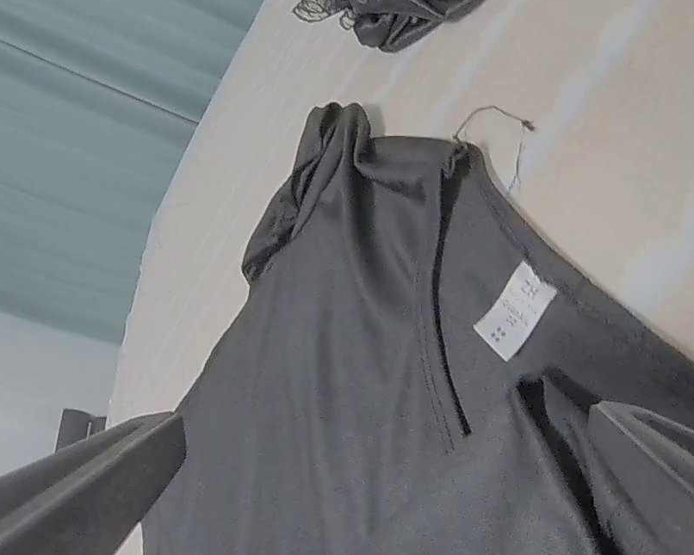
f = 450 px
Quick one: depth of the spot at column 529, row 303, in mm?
157 mm

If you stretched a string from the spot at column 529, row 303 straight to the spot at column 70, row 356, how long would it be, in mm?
2847 mm

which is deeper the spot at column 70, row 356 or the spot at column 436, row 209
The spot at column 70, row 356

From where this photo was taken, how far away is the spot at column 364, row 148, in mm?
274 mm

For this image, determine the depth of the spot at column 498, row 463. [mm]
149 mm

